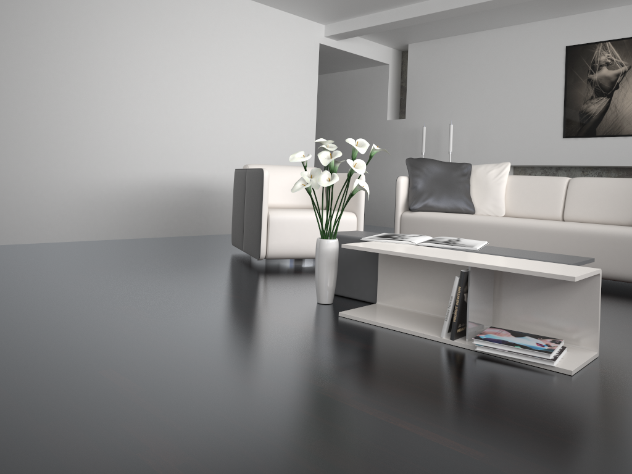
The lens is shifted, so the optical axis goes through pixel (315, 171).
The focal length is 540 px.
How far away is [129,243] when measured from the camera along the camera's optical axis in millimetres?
4569

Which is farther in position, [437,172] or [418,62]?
[418,62]

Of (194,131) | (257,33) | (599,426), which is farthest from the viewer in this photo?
(257,33)

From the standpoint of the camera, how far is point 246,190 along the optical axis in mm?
3948

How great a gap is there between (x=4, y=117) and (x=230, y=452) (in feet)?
12.6

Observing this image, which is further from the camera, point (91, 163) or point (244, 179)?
point (91, 163)

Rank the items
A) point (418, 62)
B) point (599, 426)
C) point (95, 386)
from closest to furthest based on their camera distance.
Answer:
point (599, 426), point (95, 386), point (418, 62)

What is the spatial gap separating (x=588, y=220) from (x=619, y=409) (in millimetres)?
2726

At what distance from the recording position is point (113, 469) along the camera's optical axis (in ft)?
3.51

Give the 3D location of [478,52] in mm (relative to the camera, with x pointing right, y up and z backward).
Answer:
(1980, 1462, -6641)

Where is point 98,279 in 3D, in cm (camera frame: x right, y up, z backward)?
(-119, -59, -296)

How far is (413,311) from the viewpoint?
2.45 m

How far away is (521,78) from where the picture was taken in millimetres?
6245

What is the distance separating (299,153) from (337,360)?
3.40 feet

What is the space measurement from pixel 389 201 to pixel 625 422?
6089mm

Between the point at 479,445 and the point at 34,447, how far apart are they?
3.18 feet

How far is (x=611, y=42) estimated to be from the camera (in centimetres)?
558

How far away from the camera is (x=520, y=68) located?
6.25 meters

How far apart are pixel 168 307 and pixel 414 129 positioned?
534 cm

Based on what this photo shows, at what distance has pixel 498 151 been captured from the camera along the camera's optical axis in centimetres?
640

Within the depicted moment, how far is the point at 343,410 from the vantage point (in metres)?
1.39

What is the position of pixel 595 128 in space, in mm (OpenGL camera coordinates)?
(2914, 449, -5657)
